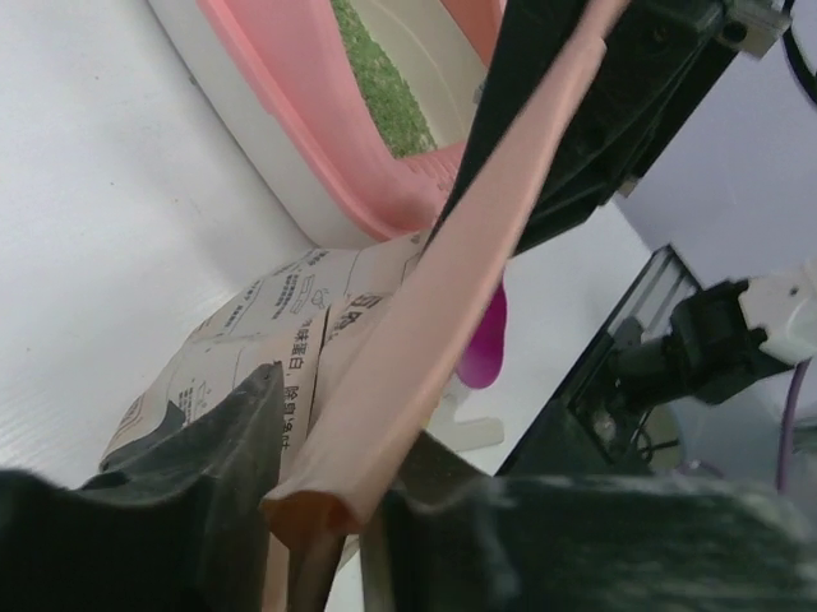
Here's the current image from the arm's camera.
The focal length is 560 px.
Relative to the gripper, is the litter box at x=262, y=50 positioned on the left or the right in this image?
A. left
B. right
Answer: A
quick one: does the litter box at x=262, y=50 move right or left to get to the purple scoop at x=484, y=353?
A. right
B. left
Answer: A
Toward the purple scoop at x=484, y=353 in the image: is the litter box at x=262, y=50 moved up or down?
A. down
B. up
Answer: A
